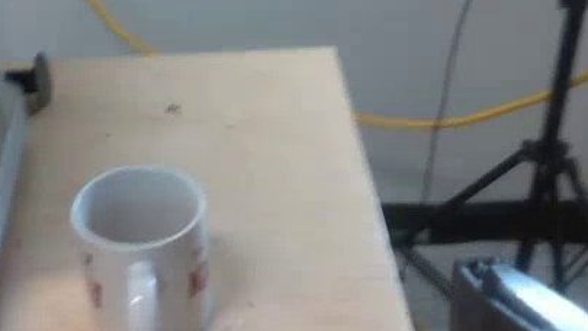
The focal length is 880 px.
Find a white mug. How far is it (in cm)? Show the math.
Location: (138, 217)
Opposite edges: (84, 276), (206, 271)
Apparent span = √((206 − 84)² + (276 − 271)²) = 122 px
Actual span ≈ 7.5 cm
Distance from the camera = focal length × actual span ÷ apparent span = 880 × 7.5 ÷ 122 = 54.1 cm
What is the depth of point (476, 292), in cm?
10.0
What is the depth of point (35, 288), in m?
0.620
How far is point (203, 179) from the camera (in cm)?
71.1
